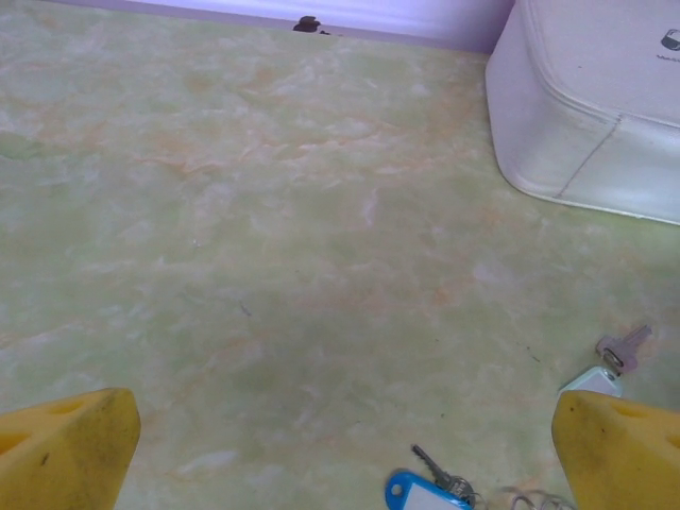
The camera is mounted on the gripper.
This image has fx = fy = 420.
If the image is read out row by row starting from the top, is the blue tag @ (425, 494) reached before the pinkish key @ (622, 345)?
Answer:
no
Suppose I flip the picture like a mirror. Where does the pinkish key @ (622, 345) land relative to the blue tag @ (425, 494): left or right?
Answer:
left
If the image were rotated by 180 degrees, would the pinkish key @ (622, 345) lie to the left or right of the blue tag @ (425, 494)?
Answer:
left
